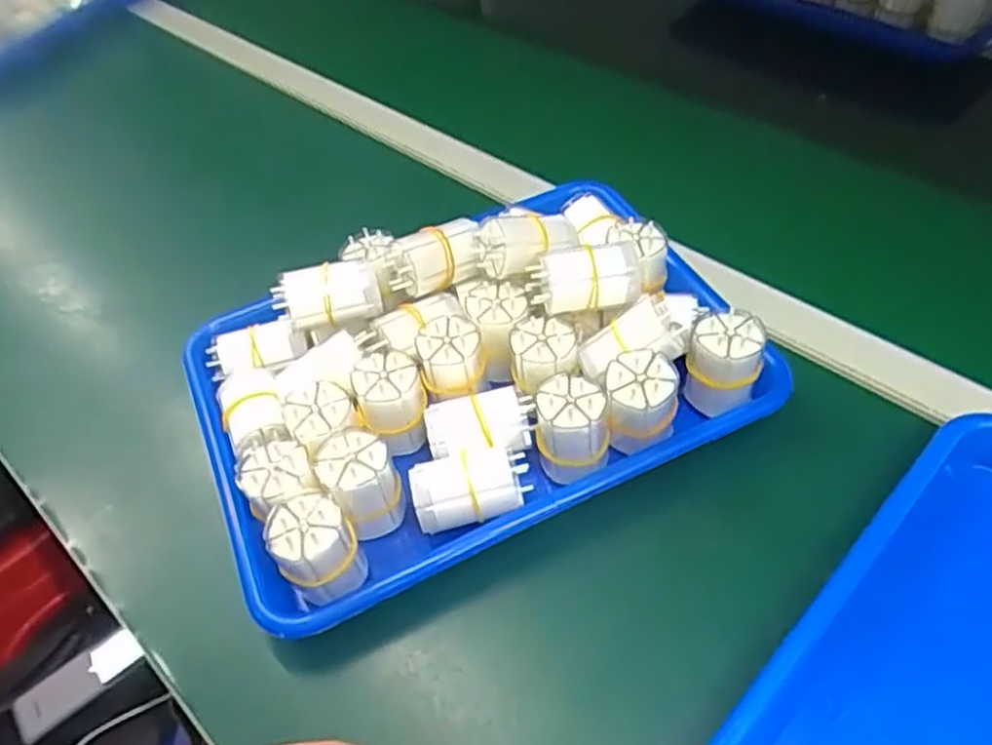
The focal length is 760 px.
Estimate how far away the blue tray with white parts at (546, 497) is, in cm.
46.3
